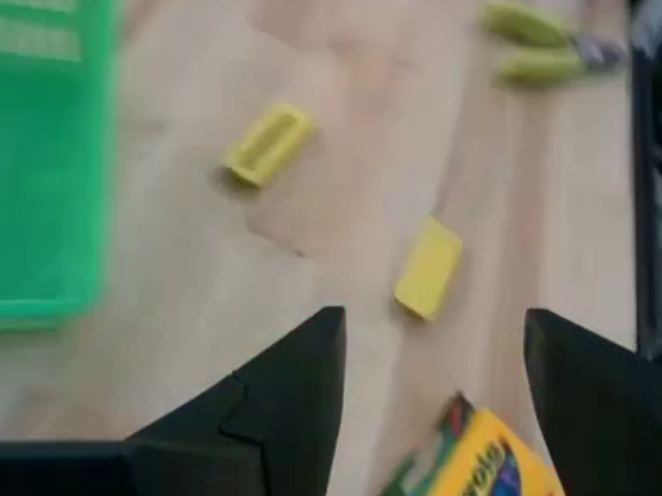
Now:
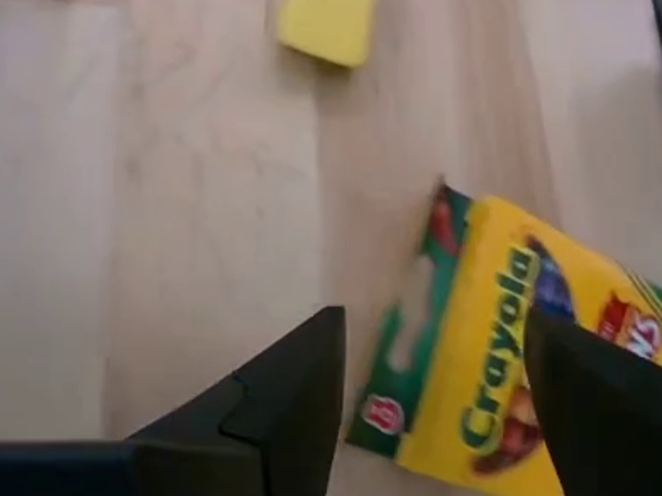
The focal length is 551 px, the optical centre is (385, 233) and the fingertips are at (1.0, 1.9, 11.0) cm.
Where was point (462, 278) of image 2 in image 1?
[456, 450]
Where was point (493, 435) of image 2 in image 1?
out of view
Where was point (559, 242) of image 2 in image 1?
[521, 450]
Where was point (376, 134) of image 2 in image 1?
[433, 358]
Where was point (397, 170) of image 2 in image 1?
[437, 380]
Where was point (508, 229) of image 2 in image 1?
[491, 431]
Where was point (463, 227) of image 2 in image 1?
[465, 422]
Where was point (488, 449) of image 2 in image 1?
out of view
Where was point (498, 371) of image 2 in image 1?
out of view
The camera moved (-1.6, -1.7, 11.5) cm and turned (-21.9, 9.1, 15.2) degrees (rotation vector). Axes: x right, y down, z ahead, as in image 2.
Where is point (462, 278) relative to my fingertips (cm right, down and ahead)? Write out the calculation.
Match in image 1: (456, 450)
Lens distortion: small
Corrected for the turn = (456, 450) rotated by (21.9, -9.1, -15.2) degrees = (390, 217)
Shift in x = 390 - 462 = -72 px
Pixels from centre = 390 - 385 = 5 px
Depth = (focal length * move right - pixels from centre * move ahead) / shift = (551 * (-1.6) - 5 * 11.5) / (-72) = (-881.6 - 57.5) / (-72) = -939.1 / (-72) = 13.0 cm
Right of the camera = (x - centre x) * depth / focal length = (462 - 385) * 13.0 / 551 = 1.8 cm
Down from the camera = (y - centre y) * depth / focal length = (278 - 233) * 13.0 / 551 = 1.1 cm
Offset = (right, down, depth) - fingertips = (1.8, 1.1, 13.0) - (1.0, 1.9, 11.0) = (0.8, -0.8, 2.0) cm
Would the fingertips close on that exact spot? no
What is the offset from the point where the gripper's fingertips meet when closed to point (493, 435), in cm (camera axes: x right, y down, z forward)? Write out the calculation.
Match in image 1: out of view, so can't triangulate
Depth by eye ~ 12.4 cm
Right of the camera = (x - centre x) * depth / focal length = (493 - 385) * 12.4 / 551 = 2.4 cm
Down from the camera = (y - centre y) * depth / focal length = (435 - 233) * 12.4 / 551 = 4.5 cm
Offset = (right, down, depth) - fingertips = (2.4, 4.5, 12.4) - (1.0, 1.9, 11.0) = (1.4, 2.6, 1.4) cm
Would the fingertips close on that exact spot? no
